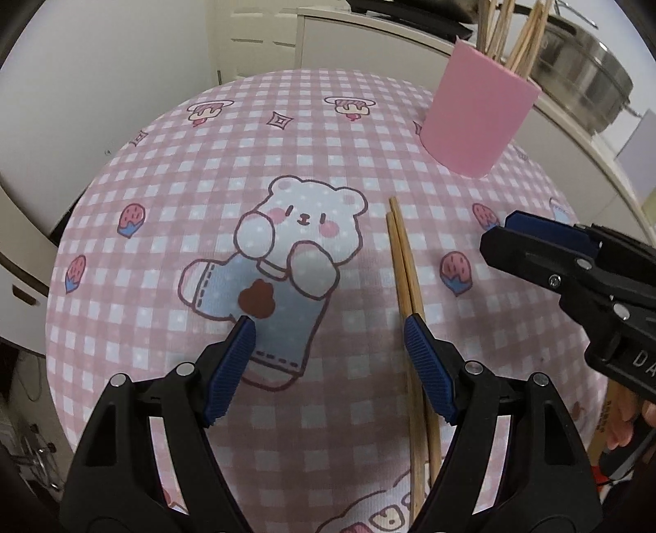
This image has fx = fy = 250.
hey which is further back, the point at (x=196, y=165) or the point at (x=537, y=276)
the point at (x=196, y=165)
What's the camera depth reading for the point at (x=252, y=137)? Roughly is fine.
19 cm
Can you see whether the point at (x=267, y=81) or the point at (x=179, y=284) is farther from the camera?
the point at (x=267, y=81)
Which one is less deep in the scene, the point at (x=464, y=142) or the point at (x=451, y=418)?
the point at (x=451, y=418)
